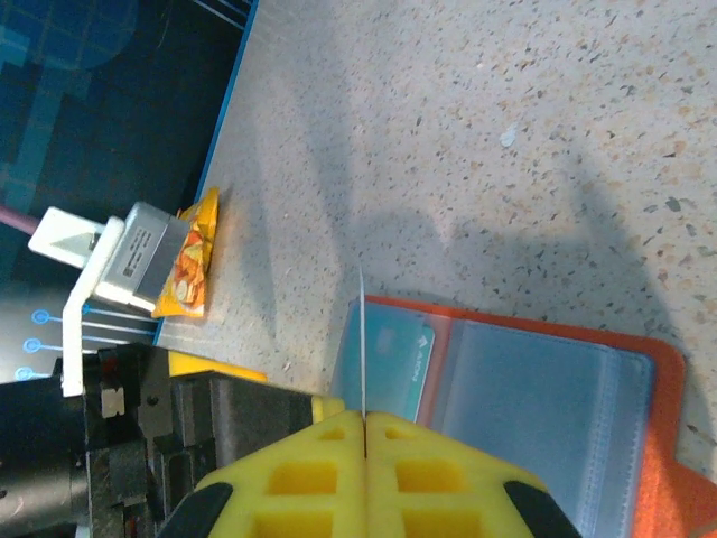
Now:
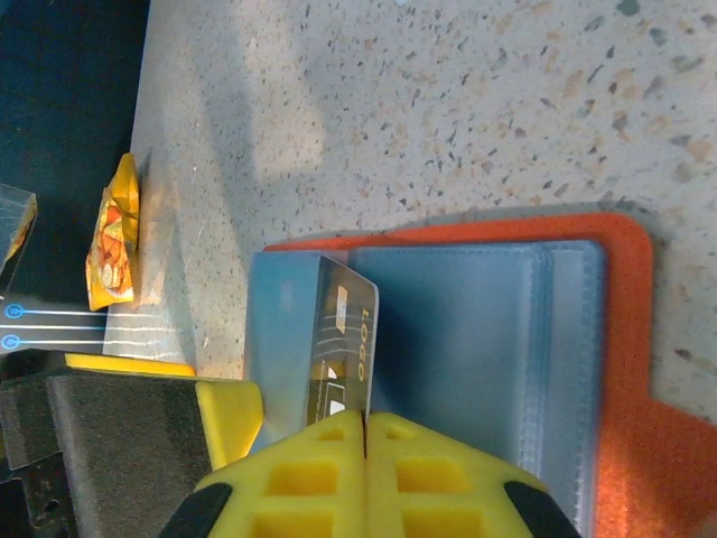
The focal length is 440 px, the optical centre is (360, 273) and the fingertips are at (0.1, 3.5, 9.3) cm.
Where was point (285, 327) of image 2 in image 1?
[379, 365]
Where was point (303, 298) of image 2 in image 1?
[401, 346]
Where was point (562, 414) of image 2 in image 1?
[617, 470]
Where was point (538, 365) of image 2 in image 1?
[604, 434]
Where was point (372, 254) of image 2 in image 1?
[476, 327]
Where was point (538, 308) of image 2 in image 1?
[608, 390]
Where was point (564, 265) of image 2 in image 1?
[628, 365]
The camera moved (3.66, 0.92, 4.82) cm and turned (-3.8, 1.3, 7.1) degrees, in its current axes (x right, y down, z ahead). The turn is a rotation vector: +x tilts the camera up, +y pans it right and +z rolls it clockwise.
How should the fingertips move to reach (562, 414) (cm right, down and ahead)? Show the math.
In image 1: (617, 470)
Lens distortion: too large to triangulate
Depth ≈ 7.5 cm
Right of the camera = (x - centre x) × depth / focal length = (562 - 360) × 7.5 / 440 = 3.4 cm
Down from the camera = (y - centre y) × depth / focal length = (414 - 273) × 7.5 / 440 = 2.4 cm
Offset = (right, down, depth) - fingertips = (3.4, 2.4, 7.5) - (0.1, 3.5, 9.3) = (3.3, -1.1, -1.8) cm
Between the fingers? maybe
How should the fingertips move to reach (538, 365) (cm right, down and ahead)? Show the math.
In image 1: (604, 434)
Lens distortion: small
With the camera's turn undone = (604, 434) rotated by (3.8, -1.3, -7.1) degrees = (602, 370)
Disparity in x = 602 - 538 = 64 px
Pixels from centre = 602 - 360 = 242 px
Depth = (focal length × move right - pixels from centre × move ahead) / disparity = (440 × 3.66 - 242 × 4.82) / 64 = (1610.4 - 1166.44) / 64 = 443.96 / 64 = 6.9 cm
Right of the camera = (x - centre x) × depth / focal length = (538 - 360) × 6.9 / 440 = 2.8 cm
Down from the camera = (y - centre y) × depth / focal length = (365 - 273) × 6.9 / 440 = 1.4 cm
Offset = (right, down, depth) - fingertips = (2.8, 1.4, 6.9) - (0.1, 3.5, 9.3) = (2.7, -2.1, -2.4) cm
Between the fingers? no
